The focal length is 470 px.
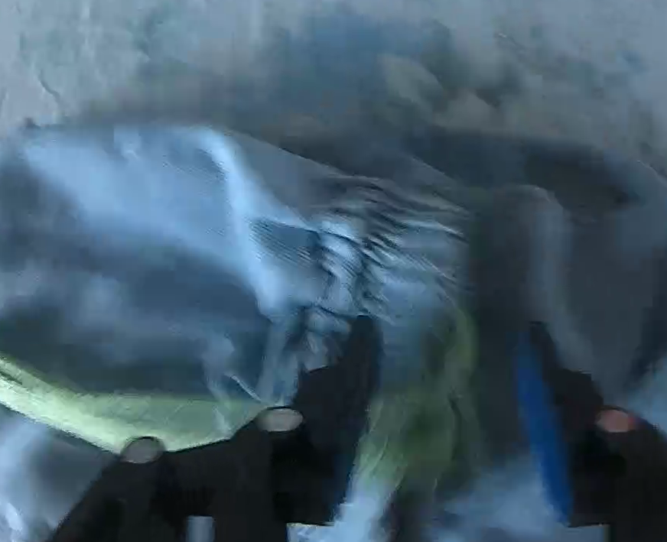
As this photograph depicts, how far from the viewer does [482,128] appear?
0.772ft

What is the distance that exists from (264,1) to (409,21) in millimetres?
90

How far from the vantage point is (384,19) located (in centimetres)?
24.8

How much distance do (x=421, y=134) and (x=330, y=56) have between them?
0.069 metres

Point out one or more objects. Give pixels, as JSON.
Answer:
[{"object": "green drawstring", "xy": [86, 402]}]

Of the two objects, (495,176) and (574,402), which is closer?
(574,402)

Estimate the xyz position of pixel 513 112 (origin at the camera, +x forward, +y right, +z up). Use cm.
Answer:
(24.3, 10.1, 9.0)

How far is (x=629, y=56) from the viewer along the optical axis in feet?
0.845

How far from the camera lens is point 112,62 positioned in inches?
9.49

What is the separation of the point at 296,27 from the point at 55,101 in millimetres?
156

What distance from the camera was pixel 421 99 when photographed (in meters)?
0.235

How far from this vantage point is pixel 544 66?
0.826ft

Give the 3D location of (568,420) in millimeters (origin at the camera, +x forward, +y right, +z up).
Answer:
(74, 41, -28)

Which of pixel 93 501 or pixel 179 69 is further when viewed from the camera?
pixel 179 69

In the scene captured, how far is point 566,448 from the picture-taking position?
0.070 m

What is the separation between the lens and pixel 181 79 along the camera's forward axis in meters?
0.238

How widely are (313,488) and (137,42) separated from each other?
26.5 centimetres
